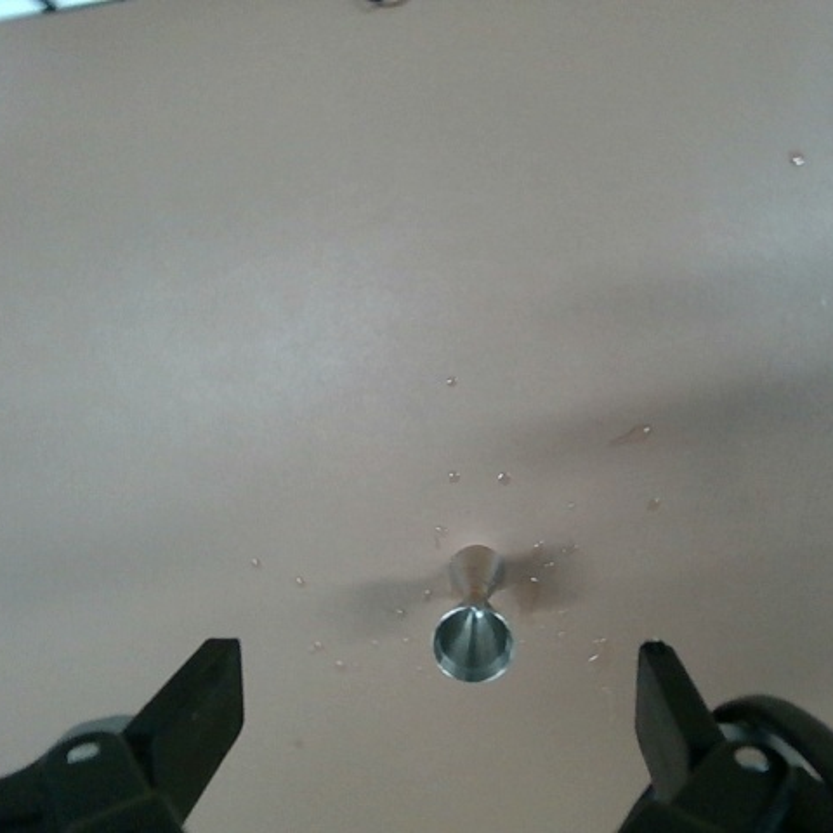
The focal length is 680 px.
would 13 cm of forward travel leave the gripper short of the polished silvery metal cone-shaped cup near 474,646
Answer in JSON.
=> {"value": true}
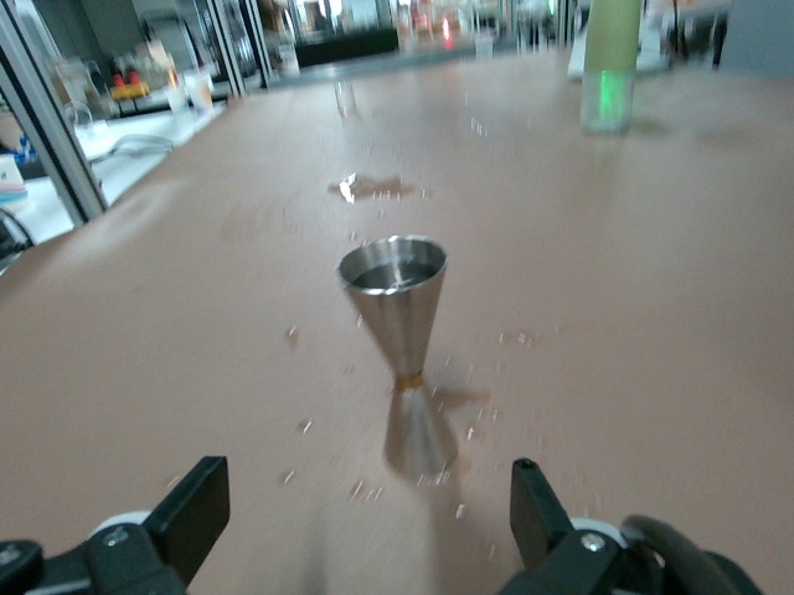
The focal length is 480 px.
would 3.3 cm of forward travel leave the gripper short of the polished silvery metal cone-shaped cup near 392,278
Answer in JSON.
=> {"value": true}
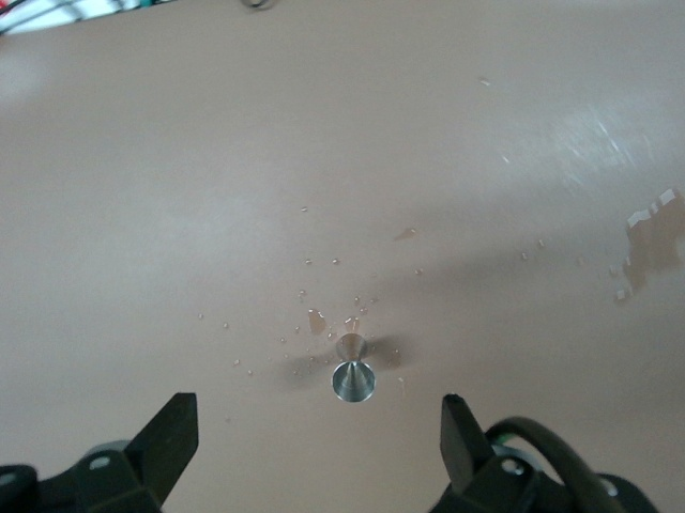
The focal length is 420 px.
would 50 cm of forward travel leave the gripper short of the cone near 360,387
Answer in JSON.
=> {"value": false}
